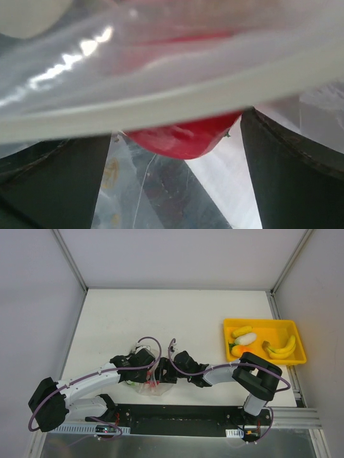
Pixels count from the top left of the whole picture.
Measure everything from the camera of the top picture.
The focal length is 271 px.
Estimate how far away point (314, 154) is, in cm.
8.1
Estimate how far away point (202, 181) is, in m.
0.219
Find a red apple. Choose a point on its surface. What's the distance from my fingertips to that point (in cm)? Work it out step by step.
Where the fingertips would meet: pixel (176, 112), depth ≈ 14.9 cm
Red apple: pixel (182, 141), depth ≈ 12.6 cm
Forward = object depth - fingertip depth = 12.6 - 14.9 = -2.3 cm
Right of the fingertips ≈ 0.3 cm
Down from the fingertips ≈ 1.1 cm
Total distance = √(forward² + right² + down²) = √((-2.3)² + 0.3² + 1.1²) = 2.6 cm
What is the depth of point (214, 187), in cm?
20.7
